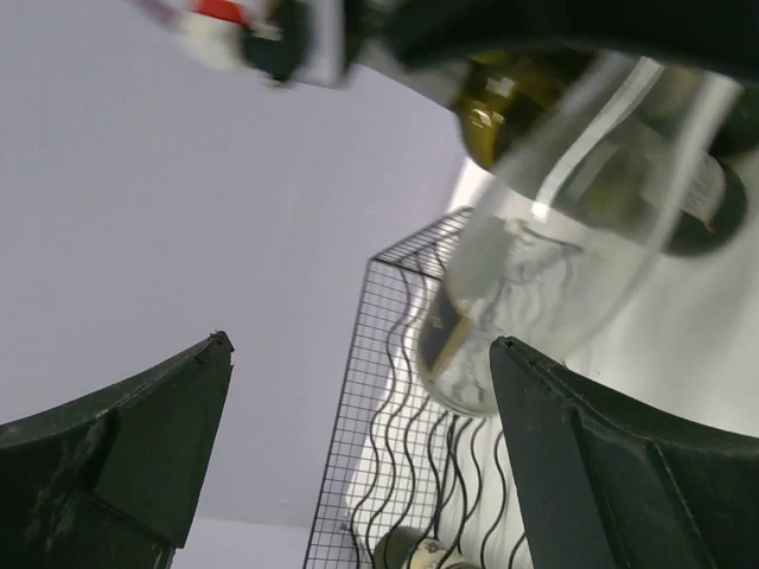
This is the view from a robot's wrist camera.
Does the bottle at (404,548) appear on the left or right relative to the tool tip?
Right.
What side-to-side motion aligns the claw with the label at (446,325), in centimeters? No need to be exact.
Right by 4 centimeters.
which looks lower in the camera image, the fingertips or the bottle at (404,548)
The bottle at (404,548).
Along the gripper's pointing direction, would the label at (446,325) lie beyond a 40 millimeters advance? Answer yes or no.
Yes.
